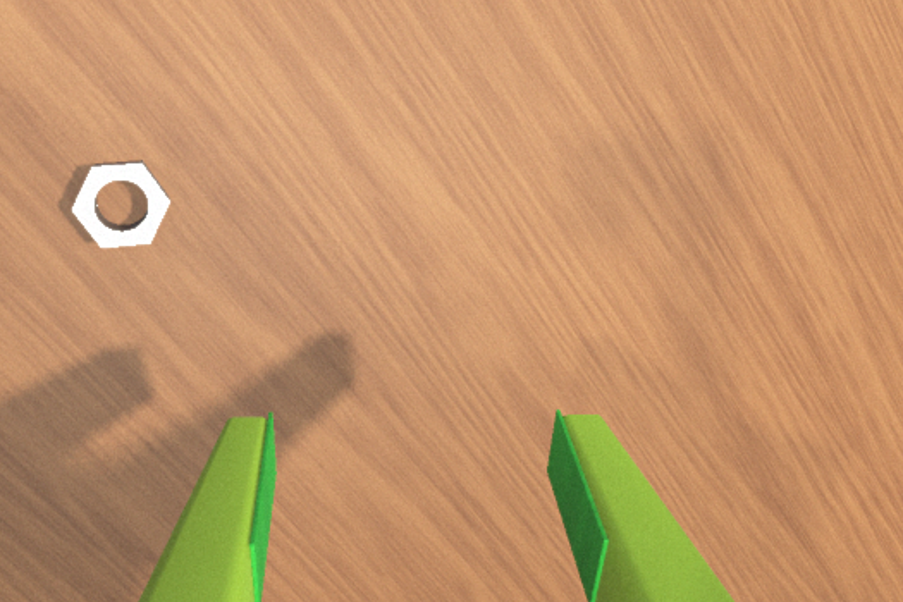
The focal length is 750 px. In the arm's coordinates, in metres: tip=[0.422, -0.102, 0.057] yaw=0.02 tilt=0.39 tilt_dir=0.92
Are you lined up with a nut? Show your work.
Nut: pixel (112, 229)
Where the gripper would land: (336, 339)
Error right in the picture ≈ -0.047 m
Error up in the picture ≈ 0.029 m
Picture right, in the arm's axes = (cos(yaw), sin(yaw)) = (cos(0.02), sin(0.02)) = (1.000, 0.020)
Picture up, in the arm's axes = (-sin(yaw), cos(yaw)) = (-0.020, 1.000)
Move = error right * picture right + error up * picture up = -0.047 * (1.000, 0.020) + 0.029 * (-0.020, 1.000) = (-0.048, 0.028) m
Target = tip + move = (0.422, -0.102) + (-0.048, 0.028) = (0.374, -0.074) m
Distance to move = sqrt((-0.048)^2 + 0.028^2) = 0.056 m
Lined up (within 0.02 m)? 0.056 >= 0.02, so no
